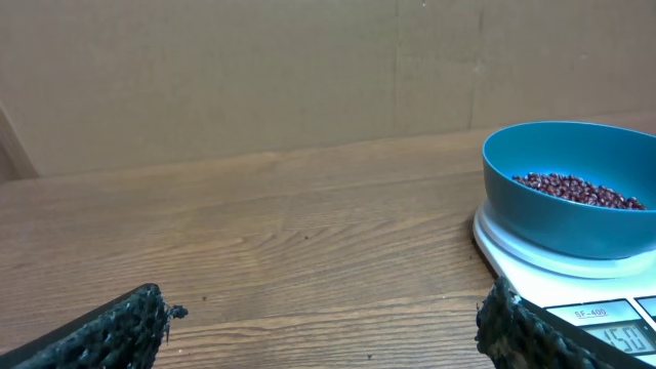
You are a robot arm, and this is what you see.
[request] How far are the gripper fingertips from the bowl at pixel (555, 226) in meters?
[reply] Approximately 0.237 metres
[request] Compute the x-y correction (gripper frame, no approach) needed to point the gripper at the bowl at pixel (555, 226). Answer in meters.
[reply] 0.175 metres right, 0.068 metres down
